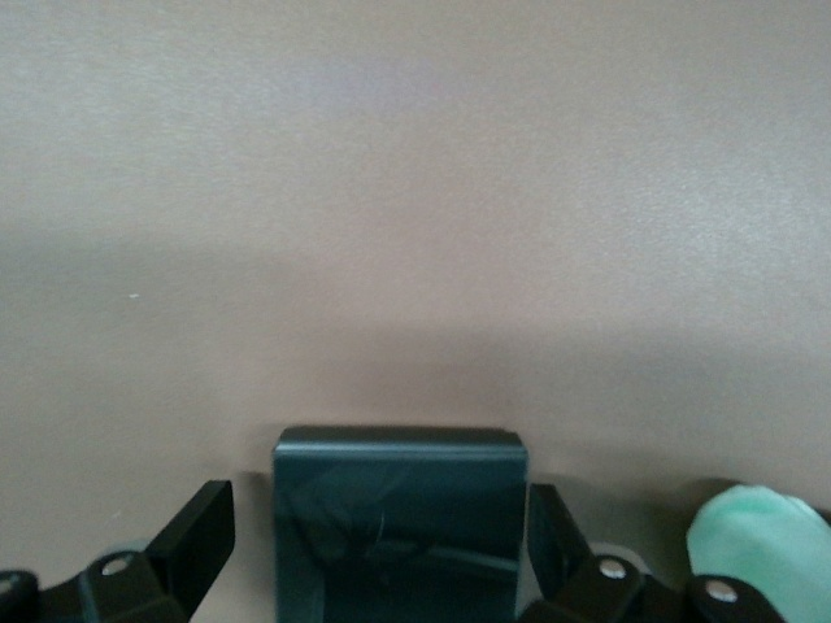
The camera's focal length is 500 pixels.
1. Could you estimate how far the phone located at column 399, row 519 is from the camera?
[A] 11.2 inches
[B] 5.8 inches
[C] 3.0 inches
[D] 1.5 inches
B
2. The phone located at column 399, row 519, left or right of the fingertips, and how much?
Right 0.2 inches.
